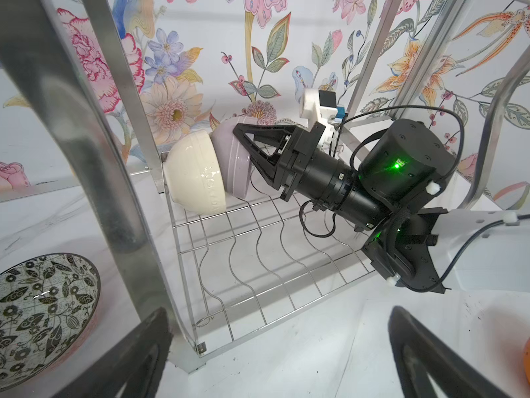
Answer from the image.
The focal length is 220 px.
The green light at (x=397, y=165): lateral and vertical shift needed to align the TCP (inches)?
For the TCP to aim directly at the green light at (x=397, y=165), the required in-plane correction is 4.2 in right and 0.7 in up.
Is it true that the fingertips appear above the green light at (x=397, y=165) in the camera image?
No.
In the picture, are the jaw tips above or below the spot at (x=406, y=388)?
The jaw tips appear above the spot at (x=406, y=388) in the picture.
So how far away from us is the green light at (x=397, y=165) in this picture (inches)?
The green light at (x=397, y=165) sits 7.9 in from the camera.
